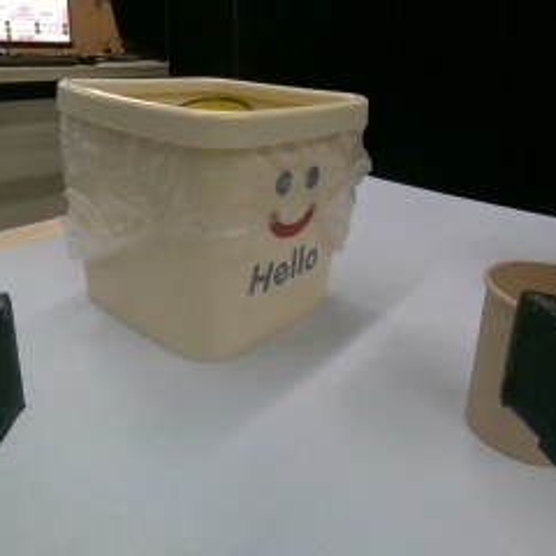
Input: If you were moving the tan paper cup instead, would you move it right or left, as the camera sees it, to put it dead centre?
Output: left
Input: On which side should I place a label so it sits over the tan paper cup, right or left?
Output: right
